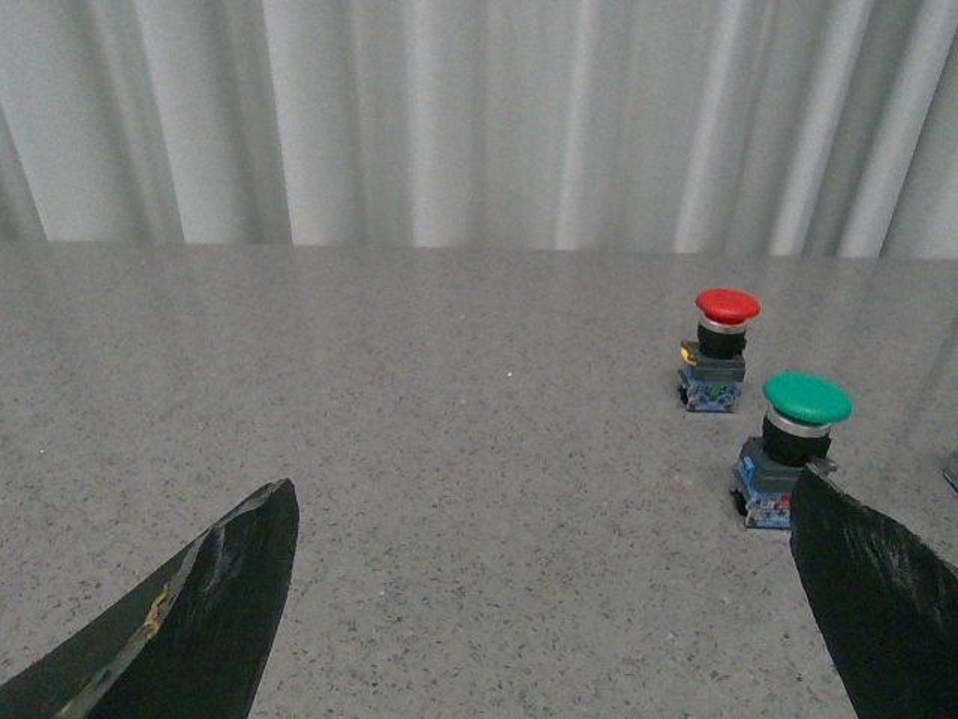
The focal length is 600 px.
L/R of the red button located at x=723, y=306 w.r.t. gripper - right
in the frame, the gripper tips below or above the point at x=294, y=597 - above
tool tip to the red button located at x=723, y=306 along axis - 25.3 cm
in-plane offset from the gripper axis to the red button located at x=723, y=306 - right: 13.9 cm, down: 8.1 cm
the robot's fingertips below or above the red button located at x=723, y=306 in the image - below
